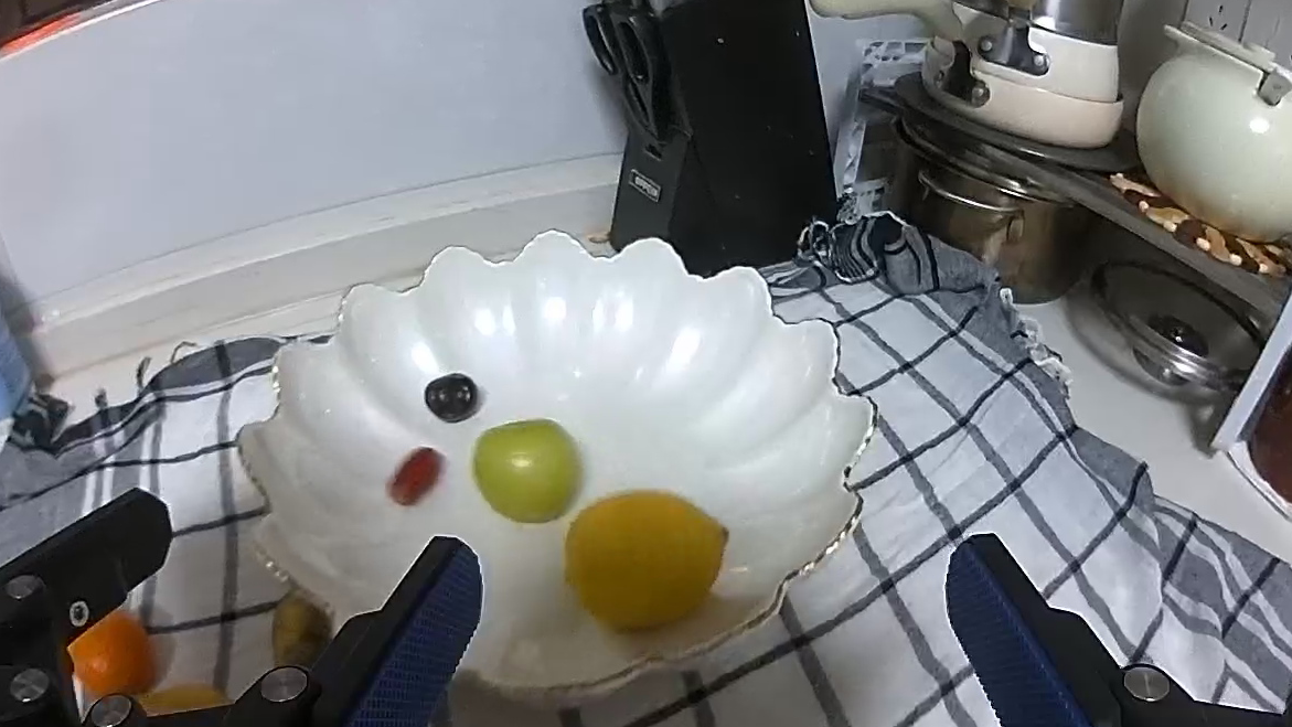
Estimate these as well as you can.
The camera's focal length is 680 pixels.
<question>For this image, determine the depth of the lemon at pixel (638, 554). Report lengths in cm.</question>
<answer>25.4cm, roughly.</answer>
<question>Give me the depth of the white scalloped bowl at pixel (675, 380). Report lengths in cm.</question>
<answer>It's about 38.7cm away.</answer>
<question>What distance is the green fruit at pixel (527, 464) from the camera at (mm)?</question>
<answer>302mm, roughly.</answer>
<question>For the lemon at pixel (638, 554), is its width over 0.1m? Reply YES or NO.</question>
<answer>NO</answer>
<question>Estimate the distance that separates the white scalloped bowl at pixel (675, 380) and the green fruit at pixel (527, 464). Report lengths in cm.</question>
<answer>I'd say 11.2cm.</answer>
